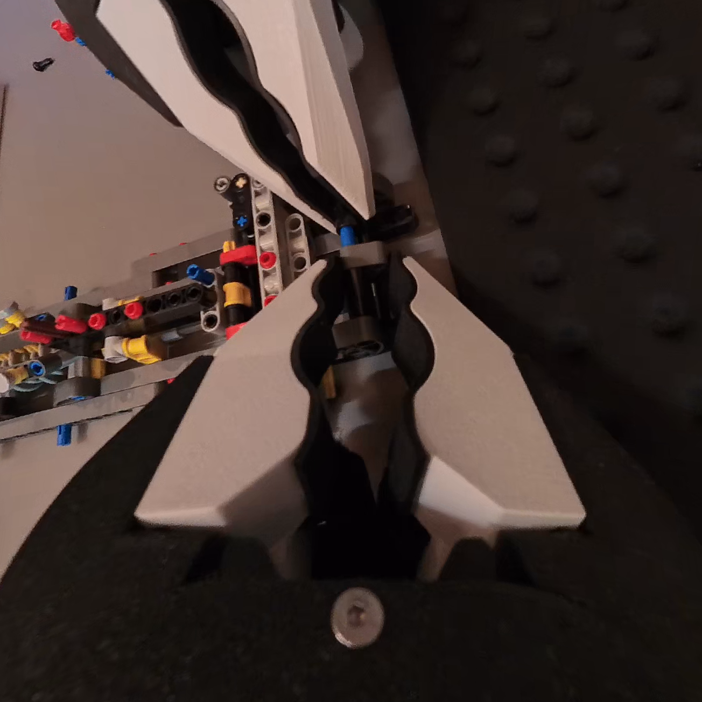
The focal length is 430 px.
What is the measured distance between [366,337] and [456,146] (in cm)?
7.2

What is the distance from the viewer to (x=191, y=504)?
0.068 meters

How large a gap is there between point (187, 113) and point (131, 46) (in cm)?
2.5

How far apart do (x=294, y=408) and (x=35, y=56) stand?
0.353 meters

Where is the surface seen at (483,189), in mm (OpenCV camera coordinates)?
(42, -52, 133)

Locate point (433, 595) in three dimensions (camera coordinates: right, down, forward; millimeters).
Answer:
(10, 29, 54)

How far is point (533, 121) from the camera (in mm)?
131

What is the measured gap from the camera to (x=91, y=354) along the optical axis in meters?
0.176

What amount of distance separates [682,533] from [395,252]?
9.2cm

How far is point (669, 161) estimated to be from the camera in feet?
0.377

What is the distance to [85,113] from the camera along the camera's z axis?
0.816 feet

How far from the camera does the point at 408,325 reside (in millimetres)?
105

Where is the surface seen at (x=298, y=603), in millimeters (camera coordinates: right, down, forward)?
(-6, 29, 54)

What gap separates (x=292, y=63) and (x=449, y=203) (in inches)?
2.47

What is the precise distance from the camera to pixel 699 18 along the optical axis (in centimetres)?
12.0

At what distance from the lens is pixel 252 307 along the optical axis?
0.508 ft

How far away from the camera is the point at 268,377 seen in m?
0.091
